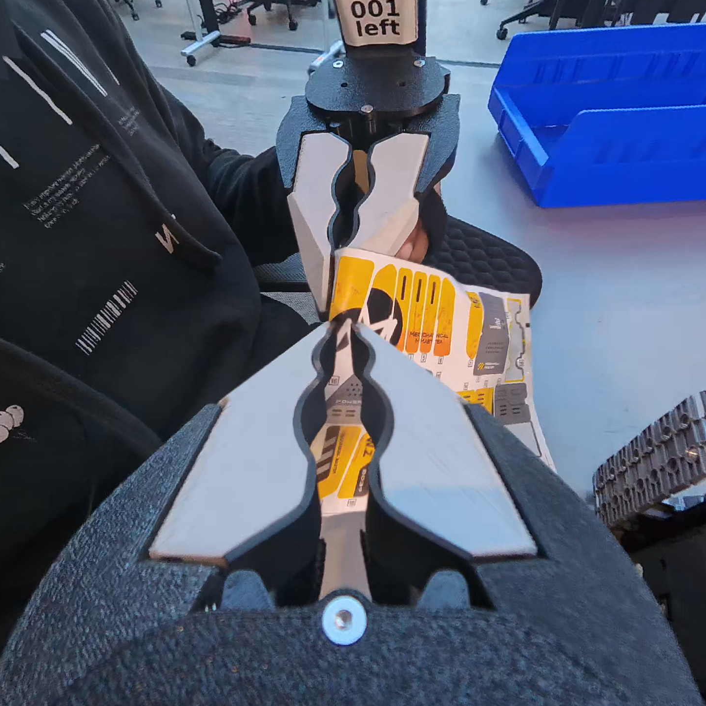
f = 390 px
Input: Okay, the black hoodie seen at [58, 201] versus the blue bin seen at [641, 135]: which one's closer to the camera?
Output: The black hoodie.
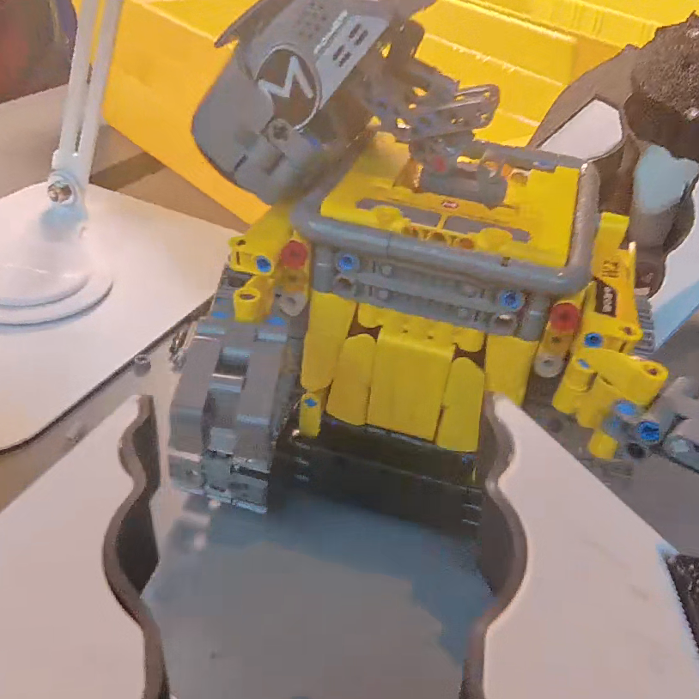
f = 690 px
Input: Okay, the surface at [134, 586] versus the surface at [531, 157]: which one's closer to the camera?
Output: The surface at [134, 586].
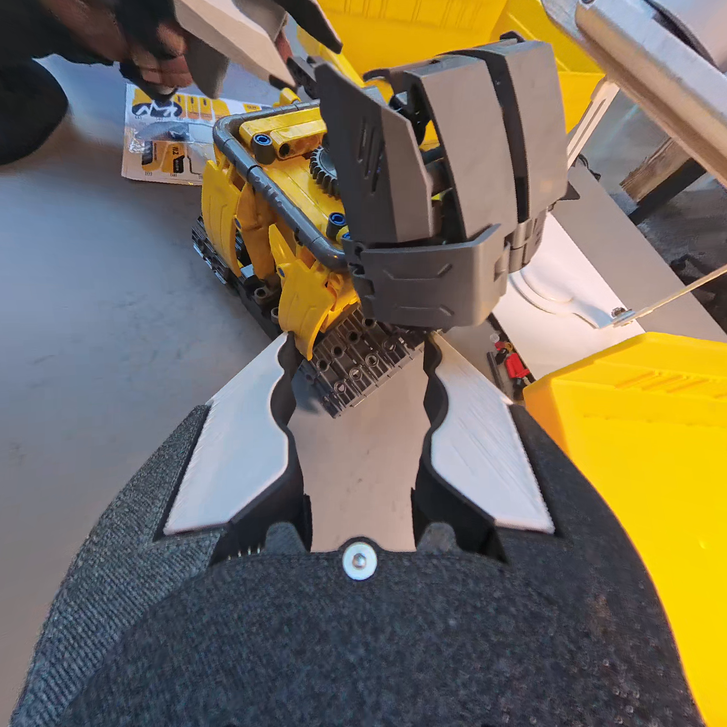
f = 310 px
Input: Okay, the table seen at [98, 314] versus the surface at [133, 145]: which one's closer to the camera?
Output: The table seen at [98, 314].
